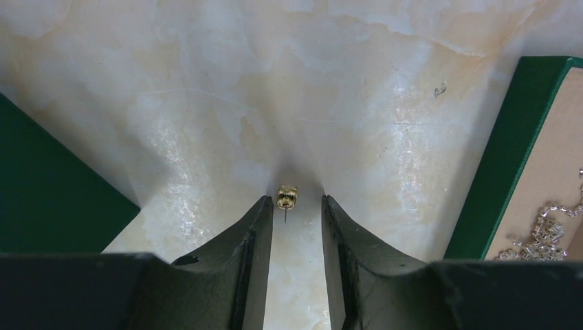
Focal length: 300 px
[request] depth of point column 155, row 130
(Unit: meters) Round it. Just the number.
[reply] 0.14
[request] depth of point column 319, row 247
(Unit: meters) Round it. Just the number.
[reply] 0.16
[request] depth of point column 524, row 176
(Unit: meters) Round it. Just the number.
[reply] 0.15
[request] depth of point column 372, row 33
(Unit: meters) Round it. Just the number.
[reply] 0.13
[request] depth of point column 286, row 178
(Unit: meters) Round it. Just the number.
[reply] 0.15
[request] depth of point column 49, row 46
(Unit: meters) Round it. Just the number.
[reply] 0.13
